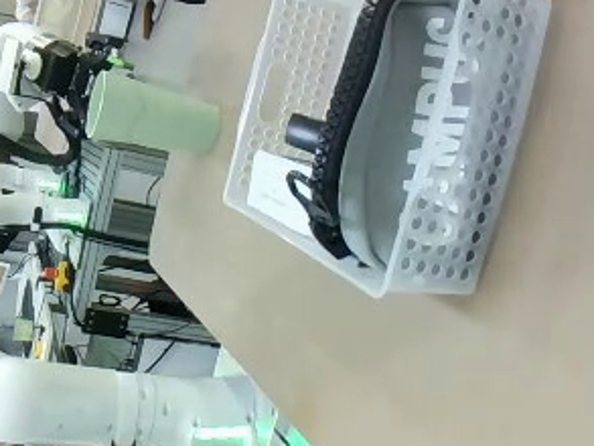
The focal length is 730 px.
Is the spot at (x=307, y=303) in front of the basket at (x=471, y=232), as seen from the camera?
=> No
Estimate depth: the spot at (x=230, y=7). (in inches) Leave out the unit.
=> 38.7
Distance, the spot at (x=165, y=199) to the basket at (x=471, y=232) (inches)? Leave out the unit.
=> 28.8
Estimate the distance between the camera and the spot at (x=132, y=331). (in inches) Leave out the unit.
=> 105.2
camera to the spot at (x=576, y=286) distance pls
(in inches) Leave out the unit.
=> 14.8
